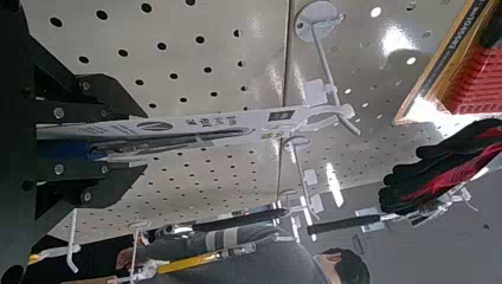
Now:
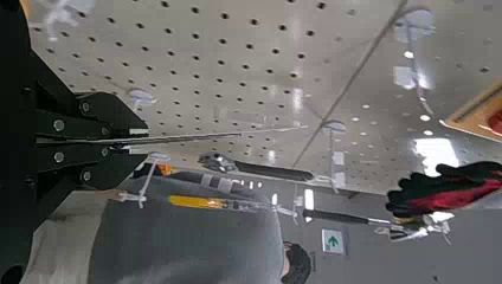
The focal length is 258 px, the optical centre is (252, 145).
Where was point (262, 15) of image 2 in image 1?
[142, 73]
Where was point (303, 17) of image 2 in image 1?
[187, 58]
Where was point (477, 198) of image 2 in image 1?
[485, 164]
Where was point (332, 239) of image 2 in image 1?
hidden
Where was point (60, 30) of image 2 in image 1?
out of view
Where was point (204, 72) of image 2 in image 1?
hidden
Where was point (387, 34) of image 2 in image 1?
[293, 39]
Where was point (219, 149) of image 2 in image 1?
[193, 200]
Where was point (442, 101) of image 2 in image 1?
[397, 79]
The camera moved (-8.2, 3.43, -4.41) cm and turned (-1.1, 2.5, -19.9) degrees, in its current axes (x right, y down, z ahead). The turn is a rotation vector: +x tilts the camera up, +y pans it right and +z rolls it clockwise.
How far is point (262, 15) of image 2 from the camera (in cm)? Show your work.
In image 1: (142, 73)
Lens distortion: small
With the camera's turn undone = (142, 73) rotated by (1.1, -2.5, 19.9) degrees = (161, 30)
Parallax in x = 161 − 262 = -101 px
Pixels from centre = 161 − 252 = -91 px
Depth = (focal length × move right − pixels from centre × move ahead) / parallax = (258 × (-8.2) − (-91) × (-4.41)) / (-101) = (-2115.6 − 401.31) / (-101) = -2516.91 / (-101) = 24.9 cm
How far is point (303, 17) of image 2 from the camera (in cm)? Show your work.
In image 1: (187, 58)
Lens distortion: small
With the camera's turn undone = (187, 58) rotated by (1.1, -2.5, 19.9) degrees = (210, 32)
Parallax in x = 210 − 303 = -93 px
Pixels from centre = 210 − 252 = -42 px
Depth = (focal length × move right − pixels from centre × move ahead) / parallax = (258 × (-8.2) − (-42) × (-4.41)) / (-93) = (-2115.6 − 185.22) / (-93) = -2300.82 / (-93) = 24.7 cm
